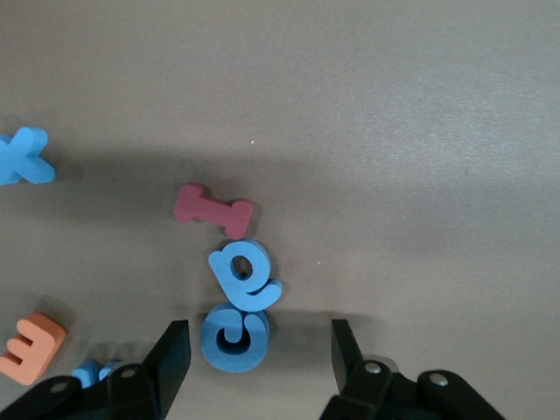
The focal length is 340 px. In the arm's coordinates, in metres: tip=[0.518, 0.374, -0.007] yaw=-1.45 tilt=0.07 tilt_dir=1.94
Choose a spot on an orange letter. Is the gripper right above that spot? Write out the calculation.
Orange letter: at (31, 350)
Going straight down, the gripper lands at: (259, 334)
Error right in the image ≈ -0.108 m
Error up in the image ≈ -0.005 m
Image right, in the arm's axes = (cos(yaw), sin(yaw)) = (cos(-1.45), sin(-1.45)) = (0.121, -0.993)
Image up, in the arm's axes = (-sin(yaw), cos(yaw)) = (0.993, 0.121)
Move = error right × image right + error up × image up = -0.108 × (0.121, -0.993) + (-0.005) × (0.993, 0.121) = (-0.018, 0.107) m
New position = tip + move = (0.518, 0.374) + (-0.018, 0.107) = (0.500, 0.481) m
Distance to move = √((-0.018)² + 0.107²) = 0.109 m
Lined up (within 0.02 m)? 0.109 ≥ 0.02, so no
